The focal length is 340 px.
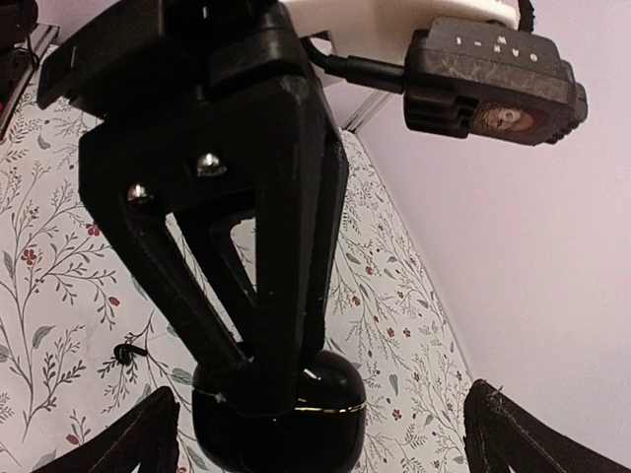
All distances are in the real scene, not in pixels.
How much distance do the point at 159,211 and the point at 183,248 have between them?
29.2 cm

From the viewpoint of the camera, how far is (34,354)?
0.195m

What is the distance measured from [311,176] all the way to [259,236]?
0.017 meters

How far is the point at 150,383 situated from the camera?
249mm

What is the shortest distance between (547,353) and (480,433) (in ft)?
1.755

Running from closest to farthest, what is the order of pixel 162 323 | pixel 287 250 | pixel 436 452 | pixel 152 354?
pixel 287 250 → pixel 152 354 → pixel 162 323 → pixel 436 452

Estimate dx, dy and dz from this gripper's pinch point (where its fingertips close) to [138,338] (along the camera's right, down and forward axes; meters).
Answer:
(-0.163, 0.041, 0.173)

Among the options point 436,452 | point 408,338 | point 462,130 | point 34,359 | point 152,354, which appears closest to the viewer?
point 462,130

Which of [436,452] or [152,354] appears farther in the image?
[436,452]

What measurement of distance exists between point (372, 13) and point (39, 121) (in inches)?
16.81

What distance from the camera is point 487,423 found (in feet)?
0.254

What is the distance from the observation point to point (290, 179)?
0.067 metres

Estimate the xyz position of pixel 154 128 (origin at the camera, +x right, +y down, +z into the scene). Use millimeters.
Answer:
(-36, -24, 67)

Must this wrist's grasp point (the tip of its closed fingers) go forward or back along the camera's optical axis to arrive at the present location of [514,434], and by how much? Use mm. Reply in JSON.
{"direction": "back", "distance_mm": 30}

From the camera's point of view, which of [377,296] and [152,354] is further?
[377,296]

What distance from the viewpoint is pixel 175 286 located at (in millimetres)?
78

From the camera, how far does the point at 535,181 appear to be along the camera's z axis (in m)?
0.510

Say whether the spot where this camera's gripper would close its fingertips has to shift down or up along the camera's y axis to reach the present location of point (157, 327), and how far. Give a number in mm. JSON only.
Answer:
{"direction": "down", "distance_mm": 35}

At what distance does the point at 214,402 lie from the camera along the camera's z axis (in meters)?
0.085

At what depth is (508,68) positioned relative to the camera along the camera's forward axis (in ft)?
0.218

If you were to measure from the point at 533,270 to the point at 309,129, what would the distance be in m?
0.585

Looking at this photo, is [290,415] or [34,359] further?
[34,359]

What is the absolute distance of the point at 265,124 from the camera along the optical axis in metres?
0.063

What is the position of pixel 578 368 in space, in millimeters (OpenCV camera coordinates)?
(438, 223, 414)

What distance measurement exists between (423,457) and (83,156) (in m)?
0.487

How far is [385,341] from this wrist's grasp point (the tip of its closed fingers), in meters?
0.392

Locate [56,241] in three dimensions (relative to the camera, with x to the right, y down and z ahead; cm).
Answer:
(-25.0, 0.7, 25.7)
